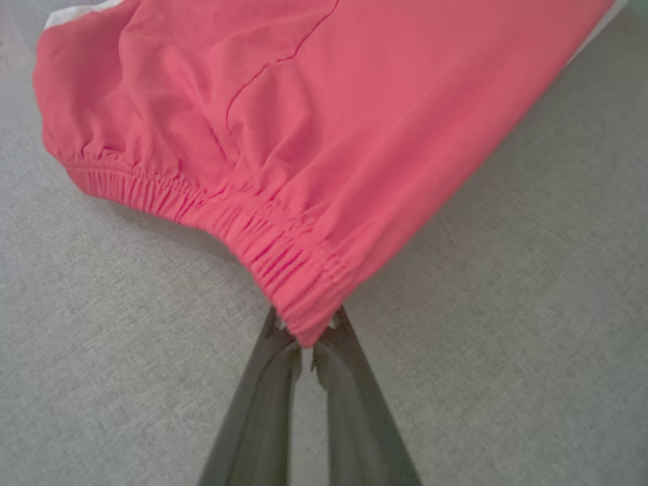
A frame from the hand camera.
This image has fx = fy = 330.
**distance camera the surface at column 607, row 233
Use centimeters. Digits only.**
16.3

**distance camera the surface at column 234, row 151
Use centimeters. Digits only.**
14.4

**distance camera the surface at column 154, row 395
Use centimeters. Digits only.**
12.6

